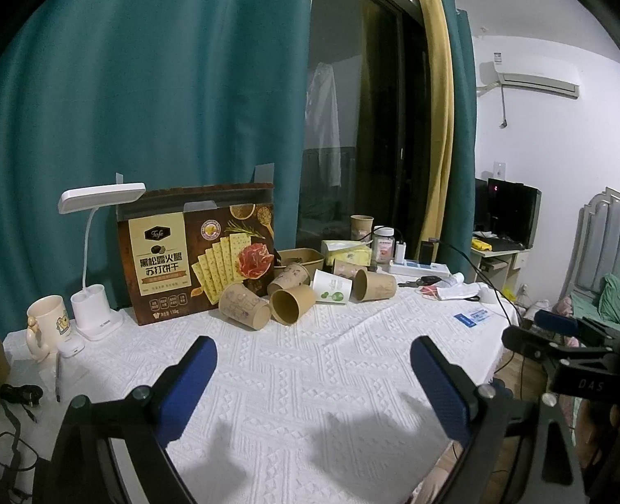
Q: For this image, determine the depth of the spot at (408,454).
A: Roughly 20.5 cm from the viewpoint.
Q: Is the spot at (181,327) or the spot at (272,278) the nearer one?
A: Should be the spot at (181,327).
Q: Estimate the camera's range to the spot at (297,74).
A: It's 51.3 cm away.
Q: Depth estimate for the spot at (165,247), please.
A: Somewhere near 42.3 cm.
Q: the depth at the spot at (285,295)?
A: I'd say 49.2 cm.
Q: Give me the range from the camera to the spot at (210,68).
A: Looks like 46.1 cm.
